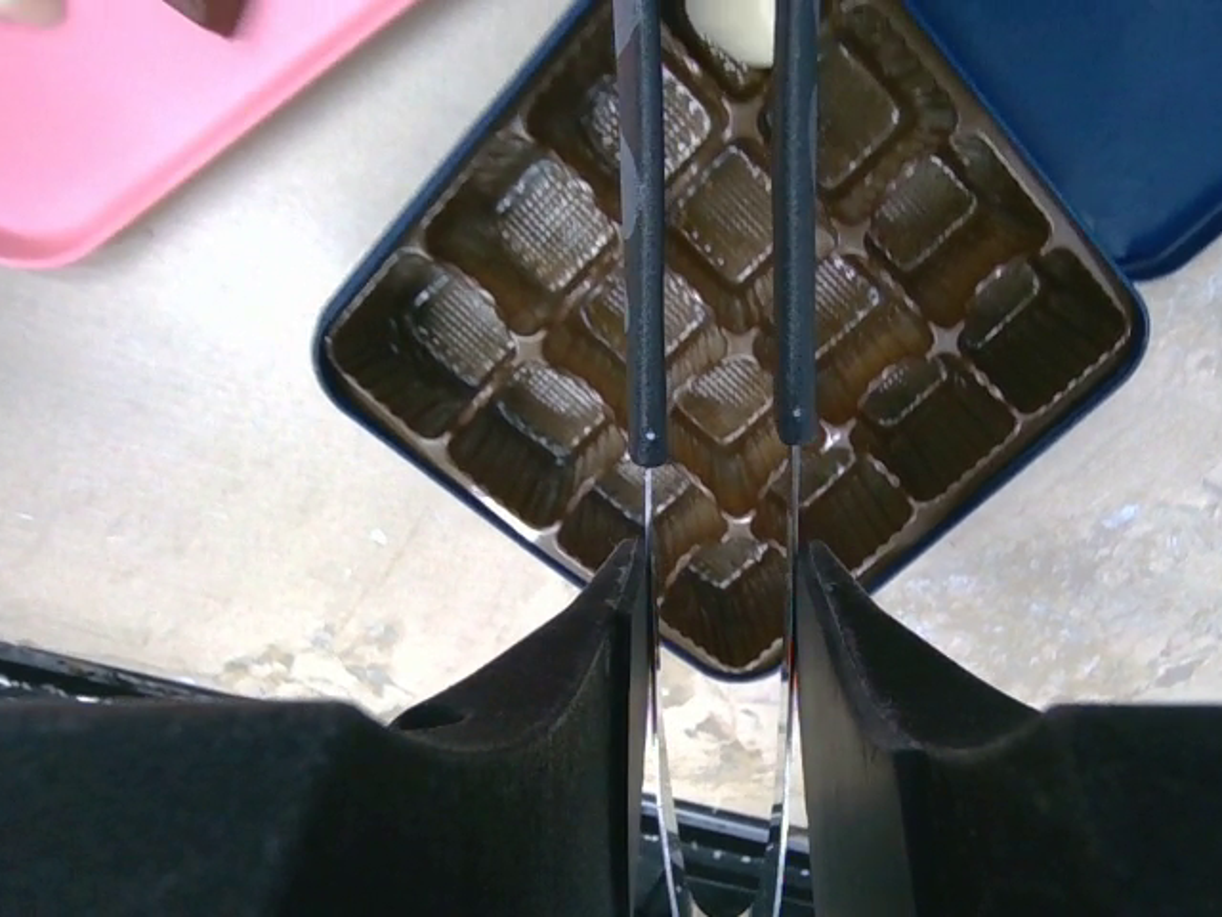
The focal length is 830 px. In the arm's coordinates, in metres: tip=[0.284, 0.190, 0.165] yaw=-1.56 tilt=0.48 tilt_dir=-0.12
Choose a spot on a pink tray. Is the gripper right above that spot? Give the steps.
Pink tray: at (67, 115)
Going straight down, the gripper lands at: (700, 344)
Error right in the picture ≈ -0.187 m
Error up in the picture ≈ 0.074 m
Picture right, in the arm's axes = (cos(yaw), sin(yaw)) = (cos(-1.56), sin(-1.56)) = (0.011, -1.000)
Picture up, in the arm's axes = (-sin(yaw), cos(yaw)) = (1.000, 0.011)
Move = error right · picture right + error up · picture up = -0.187 · (0.011, -1.000) + 0.074 · (1.000, 0.011) = (0.072, 0.188) m
New position = tip + move = (0.284, 0.190) + (0.072, 0.188) = (0.356, 0.378) m
Length of the move = √(0.072² + 0.188²) = 0.201 m
Lined up (within 0.02 m)? 0.201 ≥ 0.02, so no
